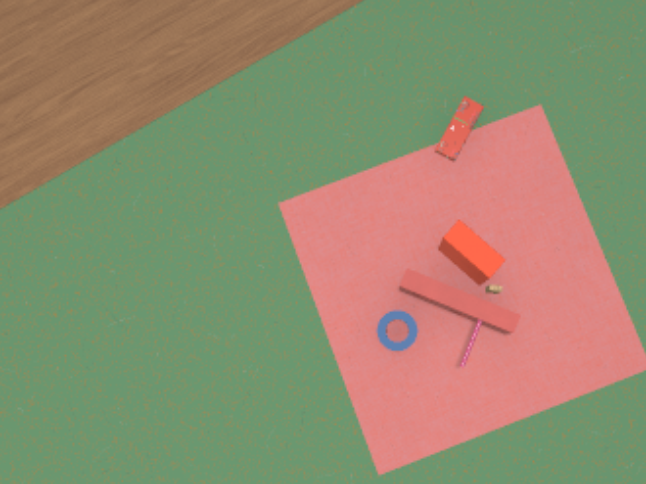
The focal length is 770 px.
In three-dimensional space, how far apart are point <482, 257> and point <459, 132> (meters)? 0.23
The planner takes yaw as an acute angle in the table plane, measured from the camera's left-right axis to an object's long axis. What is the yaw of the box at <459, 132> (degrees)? 61
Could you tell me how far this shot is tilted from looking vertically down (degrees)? 9
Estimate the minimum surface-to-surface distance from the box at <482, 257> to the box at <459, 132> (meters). 0.10
